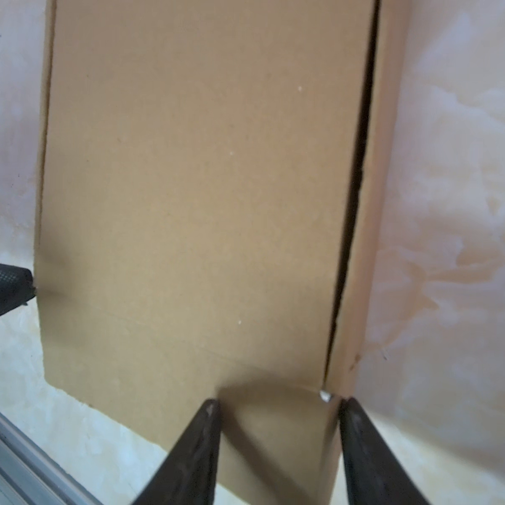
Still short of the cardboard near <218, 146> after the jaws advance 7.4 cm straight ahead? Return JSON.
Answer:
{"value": false}
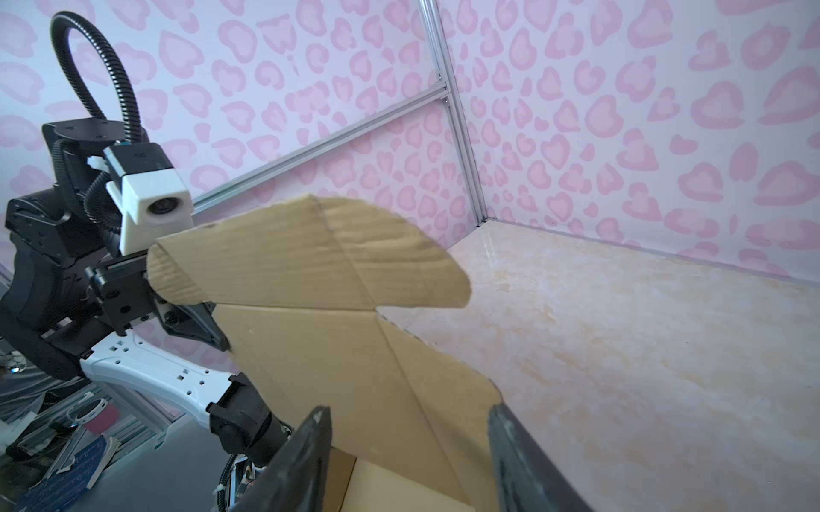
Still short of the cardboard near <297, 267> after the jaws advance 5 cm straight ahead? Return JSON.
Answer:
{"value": false}
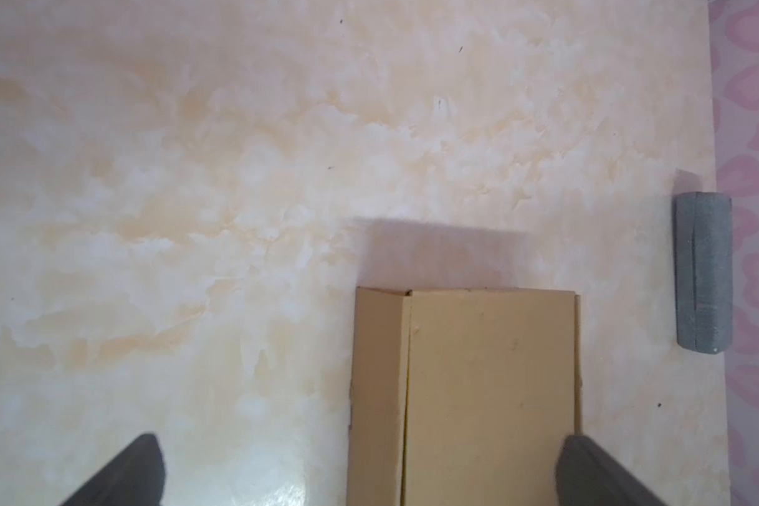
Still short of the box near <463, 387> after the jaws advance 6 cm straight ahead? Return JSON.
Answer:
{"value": true}
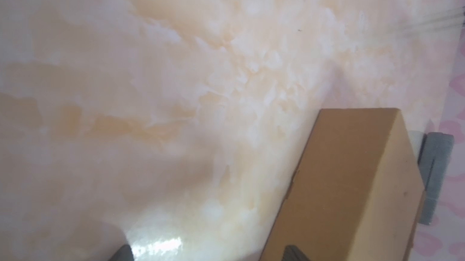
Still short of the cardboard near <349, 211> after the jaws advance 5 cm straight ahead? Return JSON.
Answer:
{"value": false}
